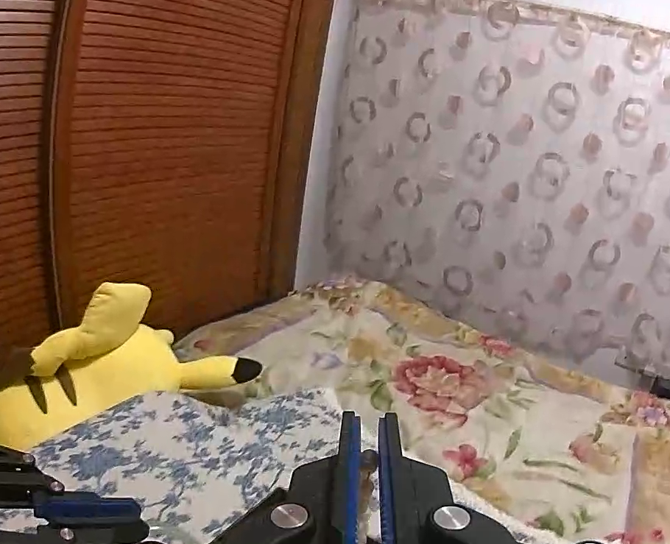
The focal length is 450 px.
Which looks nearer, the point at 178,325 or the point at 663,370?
the point at 178,325

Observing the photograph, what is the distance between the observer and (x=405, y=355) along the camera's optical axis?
125.7 centimetres

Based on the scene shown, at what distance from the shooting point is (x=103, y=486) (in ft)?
1.21

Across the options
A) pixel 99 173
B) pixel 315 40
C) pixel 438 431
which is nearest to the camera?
pixel 99 173

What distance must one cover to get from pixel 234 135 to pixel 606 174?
1.50 meters

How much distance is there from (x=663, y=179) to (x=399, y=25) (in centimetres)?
141.8

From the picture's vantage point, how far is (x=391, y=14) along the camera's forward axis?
2.00 meters

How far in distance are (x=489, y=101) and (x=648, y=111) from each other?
0.72 meters

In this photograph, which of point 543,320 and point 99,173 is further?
point 543,320

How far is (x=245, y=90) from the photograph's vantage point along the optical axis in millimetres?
1171

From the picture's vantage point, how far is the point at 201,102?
3.455ft

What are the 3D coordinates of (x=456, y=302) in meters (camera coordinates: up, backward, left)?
(-0.146, -2.150, -0.587)

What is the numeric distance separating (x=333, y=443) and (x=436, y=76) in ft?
5.85

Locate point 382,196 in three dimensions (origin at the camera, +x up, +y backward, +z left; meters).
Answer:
(0.377, -2.242, -0.233)

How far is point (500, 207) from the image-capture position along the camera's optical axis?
1.94 metres

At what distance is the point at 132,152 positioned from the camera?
0.93 metres

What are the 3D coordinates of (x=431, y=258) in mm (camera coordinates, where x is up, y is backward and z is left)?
(71, -2171, -464)

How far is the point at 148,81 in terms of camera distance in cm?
89.7

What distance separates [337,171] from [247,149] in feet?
3.72

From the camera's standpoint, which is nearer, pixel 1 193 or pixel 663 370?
pixel 1 193

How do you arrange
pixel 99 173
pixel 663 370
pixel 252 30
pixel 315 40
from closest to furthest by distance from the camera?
pixel 99 173 → pixel 252 30 → pixel 663 370 → pixel 315 40

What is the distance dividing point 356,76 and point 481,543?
235.4 centimetres

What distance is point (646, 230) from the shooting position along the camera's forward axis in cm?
159.8
